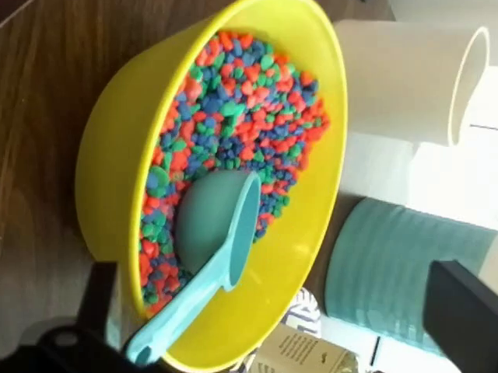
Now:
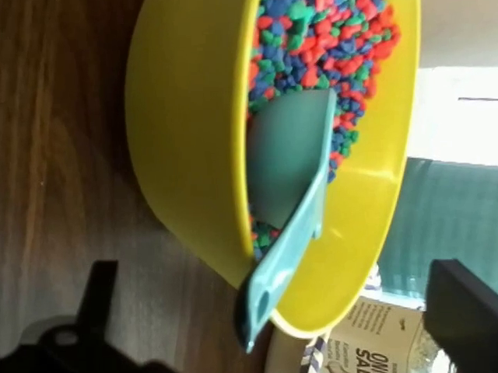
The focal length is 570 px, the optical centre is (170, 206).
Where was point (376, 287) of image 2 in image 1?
[314, 319]
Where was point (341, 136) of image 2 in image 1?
[273, 200]
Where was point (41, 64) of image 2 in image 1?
[6, 149]
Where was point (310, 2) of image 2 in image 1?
[242, 101]
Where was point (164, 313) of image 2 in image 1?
hidden
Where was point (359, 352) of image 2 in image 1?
out of view
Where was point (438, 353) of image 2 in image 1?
out of view
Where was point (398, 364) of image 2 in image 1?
out of view
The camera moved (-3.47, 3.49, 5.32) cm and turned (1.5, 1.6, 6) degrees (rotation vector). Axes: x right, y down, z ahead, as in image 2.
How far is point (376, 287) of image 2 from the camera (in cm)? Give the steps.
Same point in image 1: (314, 319)
Lens distortion: small
Without the rotation = (314, 319) rotated by (-1.5, -1.6, -6) degrees = (310, 319)
Shift in x = 310 - 376 = -66 px
Pixels from centre = 310 - 170 = 140 px
Depth = (focal length × move right - pixels from centre × move ahead) / shift = (570 × (-3.47) - 140 × 5.32) / (-66) = (-1977.9 - 744.8) / (-66) = -2722.7 / (-66) = 41.3 cm
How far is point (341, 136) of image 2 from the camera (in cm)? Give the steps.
Same point in image 1: (273, 200)
Lens distortion: small
Without the rotation = (273, 200) rotated by (-1.5, -1.6, -6) degrees = (256, 205)
Shift in x = 256 - 341 = -85 px
Pixels from centre = 256 - 170 = 86 px
Depth = (focal length × move right - pixels from centre × move ahead) / shift = (570 × (-3.47) - 86 × 5.32) / (-85) = (-1977.9 - 457.52) / (-85) = -2435.42 / (-85) = 28.7 cm
